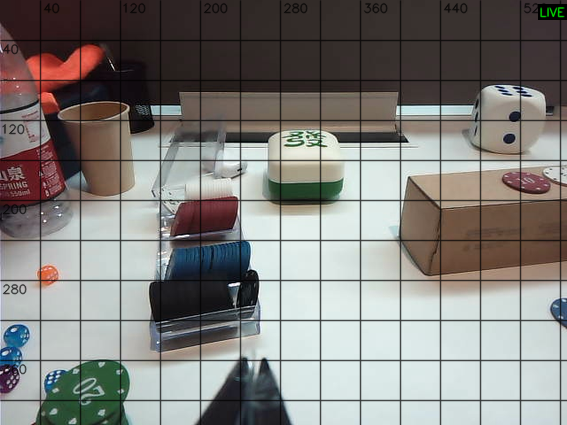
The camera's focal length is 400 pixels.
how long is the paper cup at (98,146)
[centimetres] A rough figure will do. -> It's about 11 cm long.
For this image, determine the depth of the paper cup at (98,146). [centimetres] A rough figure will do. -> It's about 44 cm away.
